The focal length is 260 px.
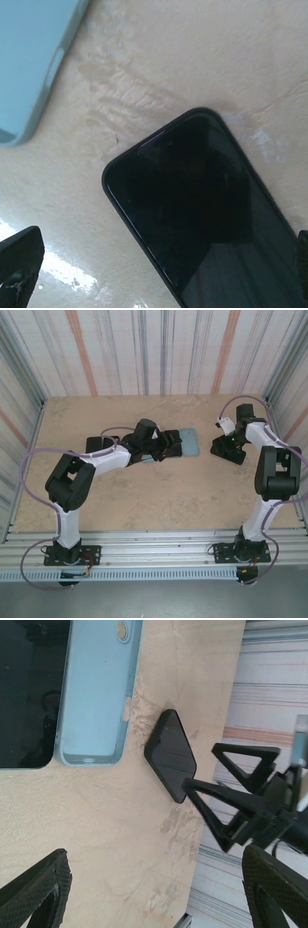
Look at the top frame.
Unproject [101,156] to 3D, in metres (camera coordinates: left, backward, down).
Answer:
(0.030, -0.152, 0.002)

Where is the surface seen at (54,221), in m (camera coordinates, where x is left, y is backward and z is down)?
(0.059, -0.156, 0.040)

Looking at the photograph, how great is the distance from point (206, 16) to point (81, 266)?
0.528 feet

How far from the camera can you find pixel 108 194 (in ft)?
0.472

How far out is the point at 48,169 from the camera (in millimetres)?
155

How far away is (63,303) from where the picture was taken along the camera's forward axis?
0.158 metres

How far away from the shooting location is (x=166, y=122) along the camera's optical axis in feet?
0.484

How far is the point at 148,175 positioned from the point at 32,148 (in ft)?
0.233

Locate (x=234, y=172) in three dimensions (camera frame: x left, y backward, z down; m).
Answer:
(-0.043, -0.135, 0.010)

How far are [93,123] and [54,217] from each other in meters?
0.060

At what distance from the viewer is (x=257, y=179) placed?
0.134 meters

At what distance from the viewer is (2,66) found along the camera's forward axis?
15.2 centimetres

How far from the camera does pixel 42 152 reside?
0.154m

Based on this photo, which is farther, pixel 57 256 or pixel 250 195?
pixel 57 256

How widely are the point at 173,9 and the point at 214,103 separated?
57mm

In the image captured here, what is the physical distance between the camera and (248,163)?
134mm

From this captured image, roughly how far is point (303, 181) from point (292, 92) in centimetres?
5.1

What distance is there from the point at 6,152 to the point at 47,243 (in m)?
0.060

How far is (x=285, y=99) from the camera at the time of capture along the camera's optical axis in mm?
141
